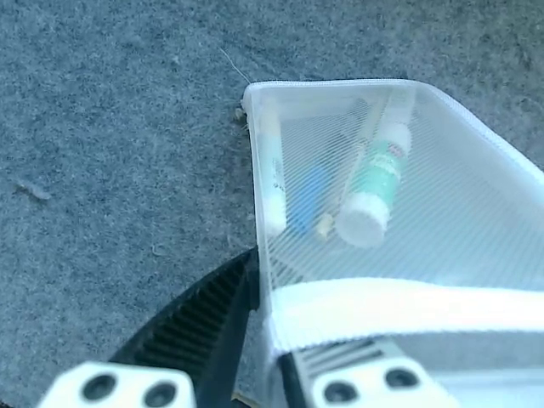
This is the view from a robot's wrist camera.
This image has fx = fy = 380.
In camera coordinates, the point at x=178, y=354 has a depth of 8 centimeters.
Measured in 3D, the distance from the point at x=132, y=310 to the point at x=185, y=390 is 22 centimeters.
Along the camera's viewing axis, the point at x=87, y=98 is 26 centimeters out.
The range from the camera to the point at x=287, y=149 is 22 centimeters.
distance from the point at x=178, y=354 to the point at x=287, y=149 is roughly 16 centimeters
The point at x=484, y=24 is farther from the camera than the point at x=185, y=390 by 18 centimeters.
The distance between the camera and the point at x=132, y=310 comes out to 27 centimeters.
